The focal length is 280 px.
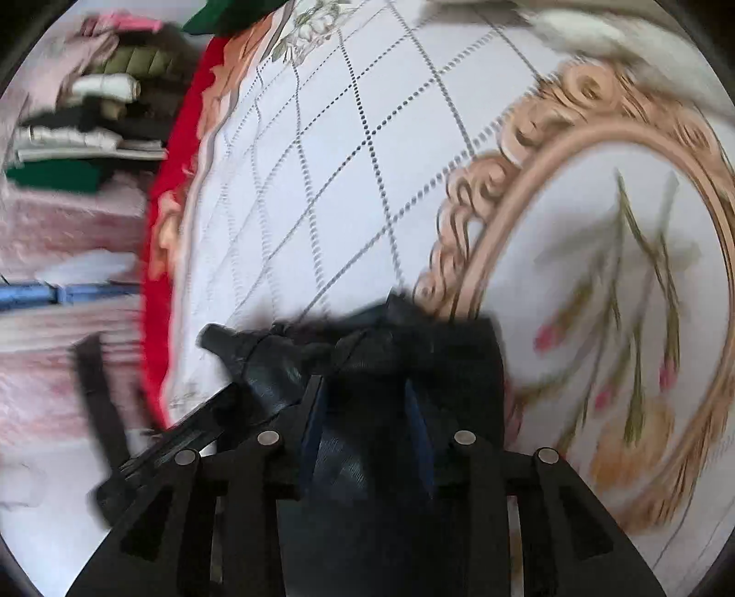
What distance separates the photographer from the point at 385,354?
0.375ft

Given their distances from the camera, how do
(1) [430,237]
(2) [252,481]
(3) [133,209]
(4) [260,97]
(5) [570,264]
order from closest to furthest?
(2) [252,481], (5) [570,264], (1) [430,237], (4) [260,97], (3) [133,209]

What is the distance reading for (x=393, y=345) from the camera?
0.377 ft

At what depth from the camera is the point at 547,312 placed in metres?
0.097

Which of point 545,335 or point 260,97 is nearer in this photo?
point 545,335

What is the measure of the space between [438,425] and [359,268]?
0.296ft

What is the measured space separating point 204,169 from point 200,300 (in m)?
0.157

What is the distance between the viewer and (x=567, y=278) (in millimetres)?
91

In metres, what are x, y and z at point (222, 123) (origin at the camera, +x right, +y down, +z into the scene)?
(-0.159, -0.224, 0.251)

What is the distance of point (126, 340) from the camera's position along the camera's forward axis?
1427mm

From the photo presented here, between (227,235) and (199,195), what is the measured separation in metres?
0.106

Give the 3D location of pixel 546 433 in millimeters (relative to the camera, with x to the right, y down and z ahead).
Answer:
(82, 52, 96)

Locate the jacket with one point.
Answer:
(367,358)

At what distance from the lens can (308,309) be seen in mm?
171

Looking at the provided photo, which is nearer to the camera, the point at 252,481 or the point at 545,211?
the point at 252,481

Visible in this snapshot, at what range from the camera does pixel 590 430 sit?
8.4cm

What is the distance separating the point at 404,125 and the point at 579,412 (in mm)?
159

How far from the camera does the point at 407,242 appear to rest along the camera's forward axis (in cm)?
13.1
